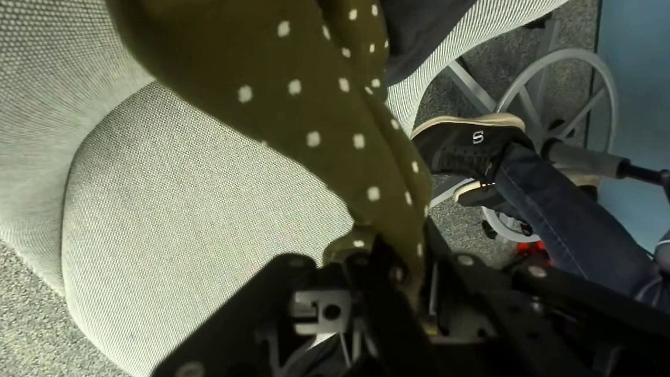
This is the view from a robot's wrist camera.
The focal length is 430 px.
### Report the depth value at point [516, 299].
Approx. 10.4 cm

### What's the camera depth reading for point [367, 3]?
Approx. 15.6 cm

### Of point [318, 311] and point [424, 304], is the latter farther from the camera?
Yes

### What distance separates point [391, 233] from the camera?
Approx. 14.0 cm

### How far does the camera sit from point [110, 187]?
Approx. 42.7 cm

### Depth estimate for point [556, 338], please.
Approx. 9.2 cm

### Measure point [110, 187] to point [556, 338], straight line.
Approx. 43.3 cm

